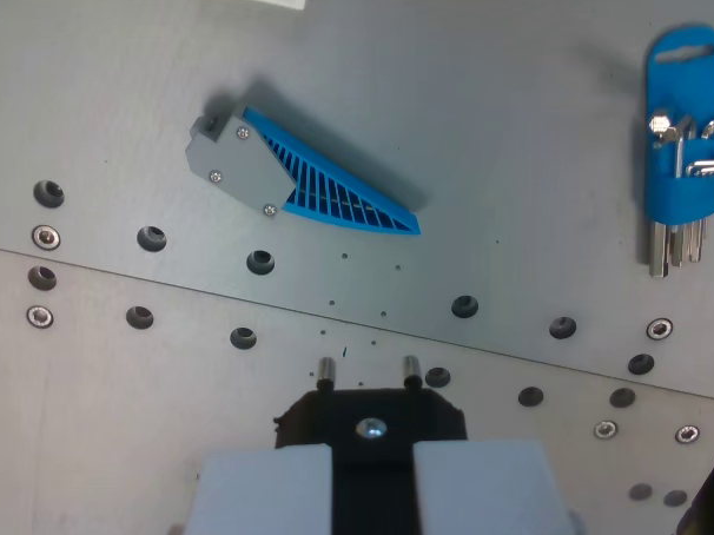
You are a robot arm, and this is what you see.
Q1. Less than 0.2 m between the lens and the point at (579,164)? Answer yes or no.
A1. no

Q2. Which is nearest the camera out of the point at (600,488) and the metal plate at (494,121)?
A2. the metal plate at (494,121)

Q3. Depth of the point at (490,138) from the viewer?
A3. 43.0 cm

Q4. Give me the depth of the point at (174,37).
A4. 40.2 cm

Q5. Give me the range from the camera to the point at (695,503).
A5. 59.8 cm

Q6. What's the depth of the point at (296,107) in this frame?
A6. 42.0 cm

